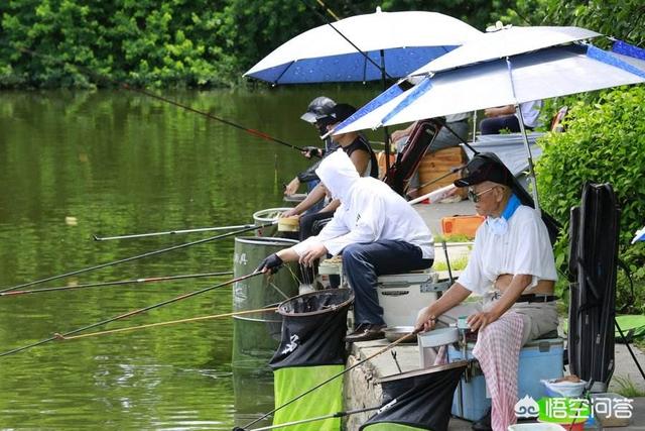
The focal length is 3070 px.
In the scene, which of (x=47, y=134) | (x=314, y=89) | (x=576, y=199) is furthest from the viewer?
(x=314, y=89)

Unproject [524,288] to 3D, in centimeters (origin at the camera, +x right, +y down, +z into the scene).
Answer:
(83, 30, 1263)

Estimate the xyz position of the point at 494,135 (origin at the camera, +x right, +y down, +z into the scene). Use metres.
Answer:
(1.35, -0.62, 24.08)

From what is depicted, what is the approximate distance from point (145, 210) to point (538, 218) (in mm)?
22051

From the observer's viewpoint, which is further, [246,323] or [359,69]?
[359,69]

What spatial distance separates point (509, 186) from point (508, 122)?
13.2 metres

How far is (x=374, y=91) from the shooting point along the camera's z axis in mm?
75187

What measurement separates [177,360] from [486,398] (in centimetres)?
764

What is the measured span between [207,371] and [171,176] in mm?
21888

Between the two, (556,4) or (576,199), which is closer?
(576,199)

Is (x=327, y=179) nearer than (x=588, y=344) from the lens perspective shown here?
No

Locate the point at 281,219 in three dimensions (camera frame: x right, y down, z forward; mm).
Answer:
(-275, 27, 20734)

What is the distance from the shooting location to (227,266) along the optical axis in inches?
1051

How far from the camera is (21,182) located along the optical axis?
40.9m

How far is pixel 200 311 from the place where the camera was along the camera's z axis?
23.2m

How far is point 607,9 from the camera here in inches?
818

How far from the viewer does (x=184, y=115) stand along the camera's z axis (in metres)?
64.0

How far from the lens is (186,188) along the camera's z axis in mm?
38687

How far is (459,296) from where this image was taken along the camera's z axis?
530 inches

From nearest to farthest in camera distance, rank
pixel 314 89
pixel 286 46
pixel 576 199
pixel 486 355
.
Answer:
pixel 486 355
pixel 576 199
pixel 286 46
pixel 314 89

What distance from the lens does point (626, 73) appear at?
13.0m

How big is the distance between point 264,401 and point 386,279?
88.4 inches

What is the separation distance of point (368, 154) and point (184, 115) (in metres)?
44.6
